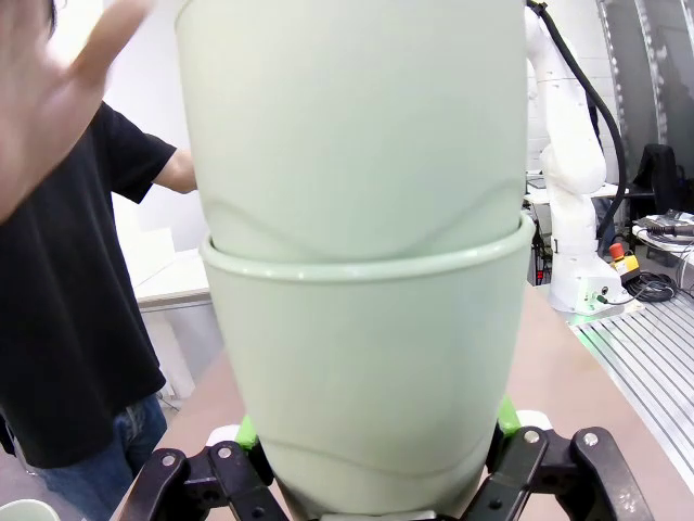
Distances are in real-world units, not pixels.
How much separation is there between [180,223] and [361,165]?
7.872ft

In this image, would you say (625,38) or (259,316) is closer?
(259,316)

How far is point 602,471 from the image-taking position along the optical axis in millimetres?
71

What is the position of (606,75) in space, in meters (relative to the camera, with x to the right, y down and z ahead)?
(2.626, -1.967, 3.056)

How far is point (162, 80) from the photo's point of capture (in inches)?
79.97

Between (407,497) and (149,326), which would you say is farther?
(149,326)

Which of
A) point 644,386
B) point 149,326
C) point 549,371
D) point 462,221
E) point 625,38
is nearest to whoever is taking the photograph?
point 462,221

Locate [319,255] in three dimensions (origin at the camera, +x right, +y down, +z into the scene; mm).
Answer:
(-5, -2, 64)

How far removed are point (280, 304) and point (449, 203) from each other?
33 mm

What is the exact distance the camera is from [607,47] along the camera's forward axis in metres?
2.922

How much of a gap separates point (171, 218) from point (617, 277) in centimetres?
215.0

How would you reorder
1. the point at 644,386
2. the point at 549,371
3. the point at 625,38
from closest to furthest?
the point at 549,371 < the point at 644,386 < the point at 625,38

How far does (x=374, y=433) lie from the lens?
3.02 inches

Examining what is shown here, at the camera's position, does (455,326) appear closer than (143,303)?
Yes

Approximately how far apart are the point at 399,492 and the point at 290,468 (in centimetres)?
2.8

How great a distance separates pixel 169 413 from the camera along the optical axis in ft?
6.636

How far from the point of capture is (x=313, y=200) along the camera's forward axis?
0.060 m

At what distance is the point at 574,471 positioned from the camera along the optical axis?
3.14 inches

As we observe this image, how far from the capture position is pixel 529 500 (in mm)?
288

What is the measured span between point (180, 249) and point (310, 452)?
7.596 feet

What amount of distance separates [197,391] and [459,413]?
0.584 metres

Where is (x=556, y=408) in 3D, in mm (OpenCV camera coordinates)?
(243, 163, 396)

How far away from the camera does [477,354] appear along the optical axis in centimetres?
7.4
